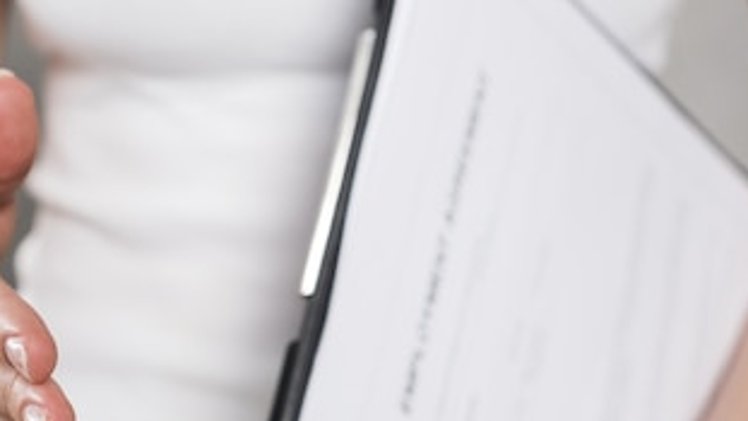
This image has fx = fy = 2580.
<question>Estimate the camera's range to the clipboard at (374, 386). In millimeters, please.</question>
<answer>Close to 841 millimeters.</answer>
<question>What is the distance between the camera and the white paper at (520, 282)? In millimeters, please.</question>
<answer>Approximately 897 millimeters.</answer>
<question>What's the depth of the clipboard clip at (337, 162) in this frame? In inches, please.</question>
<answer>Looks like 32.6 inches.</answer>
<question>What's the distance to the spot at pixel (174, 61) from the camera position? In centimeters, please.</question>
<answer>93.5 centimeters.</answer>
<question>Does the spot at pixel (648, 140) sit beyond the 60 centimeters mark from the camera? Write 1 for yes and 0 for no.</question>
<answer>1</answer>
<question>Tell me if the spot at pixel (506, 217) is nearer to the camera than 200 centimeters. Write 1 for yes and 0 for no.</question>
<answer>1</answer>
